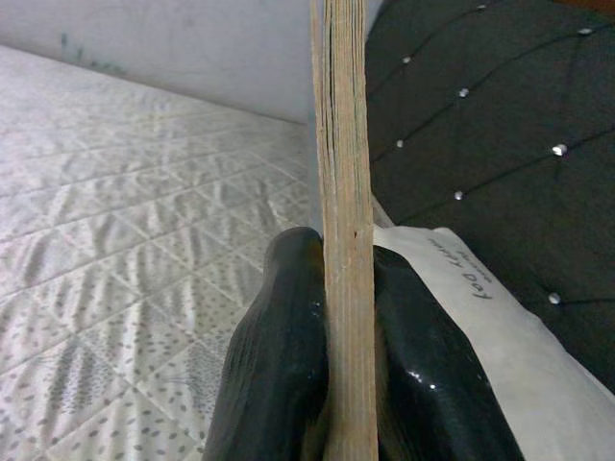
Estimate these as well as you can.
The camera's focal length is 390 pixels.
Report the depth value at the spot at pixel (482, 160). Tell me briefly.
About 0.762 m from the camera.
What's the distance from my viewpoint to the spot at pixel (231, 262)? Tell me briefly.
The spot at pixel (231, 262) sits about 0.665 m away.
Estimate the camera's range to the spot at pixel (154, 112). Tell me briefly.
Looks like 1.015 m.
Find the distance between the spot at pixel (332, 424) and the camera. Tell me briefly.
It's roughly 0.063 m from the lens.
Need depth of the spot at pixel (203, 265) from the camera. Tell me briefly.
Somewhere near 0.634 m.
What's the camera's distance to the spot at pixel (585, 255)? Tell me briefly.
Depth: 0.573 m.
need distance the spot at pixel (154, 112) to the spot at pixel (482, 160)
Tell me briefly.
Roughly 0.806 m in a straight line.
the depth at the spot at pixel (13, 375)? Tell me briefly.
That's 0.405 m.
